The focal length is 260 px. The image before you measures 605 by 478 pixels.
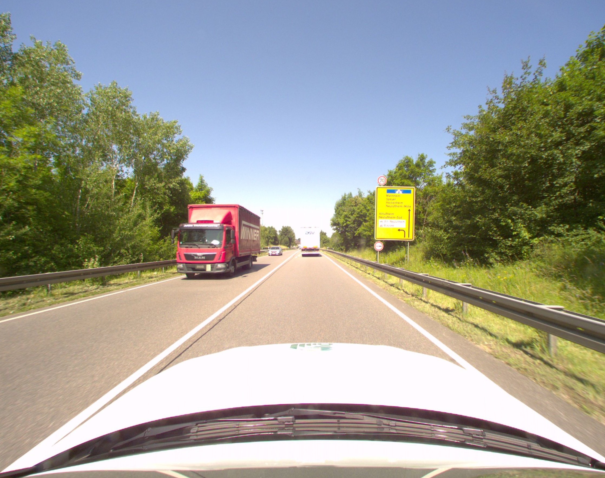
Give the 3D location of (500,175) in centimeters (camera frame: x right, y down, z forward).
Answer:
(743, -234, 971)

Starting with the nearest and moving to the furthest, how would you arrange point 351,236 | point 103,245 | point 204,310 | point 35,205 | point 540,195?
point 204,310, point 540,195, point 35,205, point 103,245, point 351,236

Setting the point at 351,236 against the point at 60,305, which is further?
the point at 351,236

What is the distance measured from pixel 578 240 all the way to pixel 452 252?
4458 mm

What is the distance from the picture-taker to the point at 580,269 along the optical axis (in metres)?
7.34

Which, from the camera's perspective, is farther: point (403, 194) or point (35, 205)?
point (403, 194)

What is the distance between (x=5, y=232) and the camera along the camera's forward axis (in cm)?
918

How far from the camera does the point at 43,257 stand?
34.9 feet

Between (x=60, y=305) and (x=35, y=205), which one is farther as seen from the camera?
(x=35, y=205)

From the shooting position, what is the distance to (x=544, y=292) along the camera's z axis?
670cm

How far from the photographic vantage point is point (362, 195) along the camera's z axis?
53.7 metres

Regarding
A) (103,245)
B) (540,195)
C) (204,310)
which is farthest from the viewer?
(103,245)

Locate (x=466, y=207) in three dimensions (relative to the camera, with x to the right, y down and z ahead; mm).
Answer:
(7757, -1489, 12312)

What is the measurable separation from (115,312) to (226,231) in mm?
8322

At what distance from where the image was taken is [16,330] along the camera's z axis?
4.93 meters

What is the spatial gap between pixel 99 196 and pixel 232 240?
304 inches

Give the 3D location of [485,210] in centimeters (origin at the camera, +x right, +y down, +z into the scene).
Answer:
(777, -119, 1100)

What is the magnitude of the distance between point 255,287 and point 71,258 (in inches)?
329

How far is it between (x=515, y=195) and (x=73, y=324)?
14214 millimetres

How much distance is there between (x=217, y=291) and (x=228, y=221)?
214 inches

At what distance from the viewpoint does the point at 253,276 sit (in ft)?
43.1

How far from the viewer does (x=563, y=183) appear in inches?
345

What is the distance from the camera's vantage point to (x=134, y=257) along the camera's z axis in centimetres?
1513
